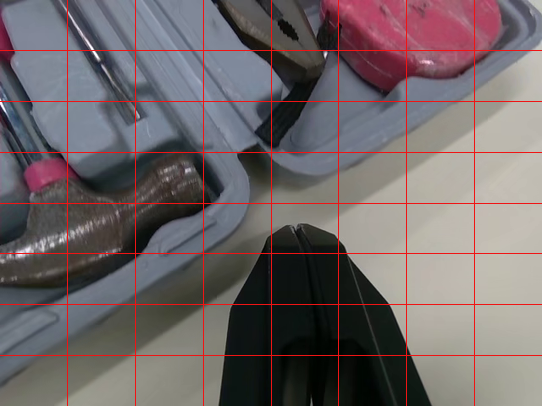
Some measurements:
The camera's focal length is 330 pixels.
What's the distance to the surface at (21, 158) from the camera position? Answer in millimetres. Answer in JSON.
{"value_mm": 93}
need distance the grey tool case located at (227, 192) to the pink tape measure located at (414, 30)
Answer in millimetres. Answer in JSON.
{"value_mm": 86}
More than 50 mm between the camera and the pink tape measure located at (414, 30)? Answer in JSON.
{"value": true}
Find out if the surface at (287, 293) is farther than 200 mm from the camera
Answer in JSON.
{"value": false}
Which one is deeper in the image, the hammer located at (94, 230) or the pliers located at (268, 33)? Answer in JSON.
{"value": "pliers"}
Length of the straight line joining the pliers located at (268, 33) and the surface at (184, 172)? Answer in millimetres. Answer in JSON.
{"value_mm": 59}
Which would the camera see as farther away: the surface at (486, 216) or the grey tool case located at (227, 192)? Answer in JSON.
{"value": "surface at (486, 216)"}
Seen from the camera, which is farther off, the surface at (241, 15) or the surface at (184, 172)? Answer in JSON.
{"value": "surface at (241, 15)"}
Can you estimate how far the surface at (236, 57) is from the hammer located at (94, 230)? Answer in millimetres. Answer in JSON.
{"value_mm": 68}
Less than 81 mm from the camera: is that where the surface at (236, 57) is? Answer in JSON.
{"value": false}
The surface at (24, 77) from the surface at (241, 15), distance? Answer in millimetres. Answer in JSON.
{"value_mm": 72}
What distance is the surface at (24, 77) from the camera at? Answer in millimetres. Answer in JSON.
{"value_mm": 99}
